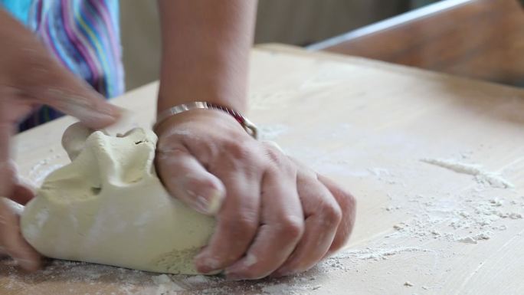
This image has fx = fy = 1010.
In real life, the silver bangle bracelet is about 71mm long.
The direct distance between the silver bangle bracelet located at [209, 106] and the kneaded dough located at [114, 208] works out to 117mm.
